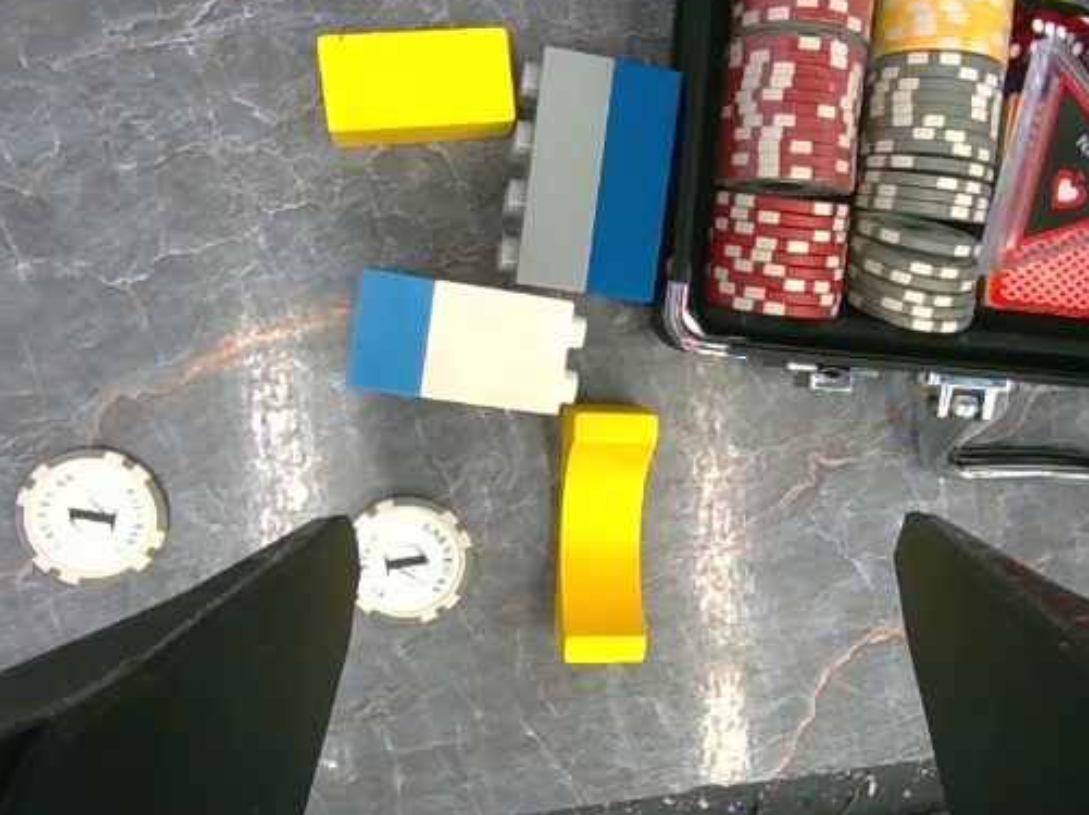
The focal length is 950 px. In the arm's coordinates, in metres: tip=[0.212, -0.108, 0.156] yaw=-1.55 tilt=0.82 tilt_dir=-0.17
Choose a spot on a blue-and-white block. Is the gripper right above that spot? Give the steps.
Blue-and-white block: at (459, 342)
Going straight down, the gripper lands at: (535, 447)
Error right in the picture ≈ -0.023 m
Error up in the picture ≈ 0.032 m
Picture right, in the arm's axes = (cos(yaw), sin(yaw)) = (cos(-1.55), sin(-1.55)) = (0.021, -1.000)
Picture up, in the arm's axes = (-sin(yaw), cos(yaw)) = (1.000, 0.021)
Move = error right · picture right + error up · picture up = -0.023 · (0.021, -1.000) + 0.032 · (1.000, 0.021) = (0.032, 0.024) m
Target = tip + move = (0.212, -0.108) + (0.032, 0.024) = (0.244, -0.084) m
Distance to move = √(0.032² + 0.024²) = 0.040 m
Lined up (within 0.02 m)? 0.040 ≥ 0.02, so no
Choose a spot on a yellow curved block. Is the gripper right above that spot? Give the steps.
Yellow curved block: at (607, 431)
Going straight down, the gripper lands at: (535, 447)
Error right in the picture ≈ 0.019 m
Error up in the picture ≈ 0.007 m
Picture right, in the arm's axes = (cos(yaw), sin(yaw)) = (cos(-1.55), sin(-1.55)) = (0.021, -1.000)
Picture up, in the arm's axes = (-sin(yaw), cos(yaw)) = (1.000, 0.021)
Move = error right · picture right + error up · picture up = 0.019 · (0.021, -1.000) + 0.007 · (1.000, 0.021) = (0.007, -0.019) m
Target = tip + move = (0.212, -0.108) + (0.007, -0.019) = (0.219, -0.127) m
Distance to move = √(0.007² + (-0.019)²) = 0.02025 m
Lined up (within 0.02 m)? 0.02025 ≥ 0.02, so no
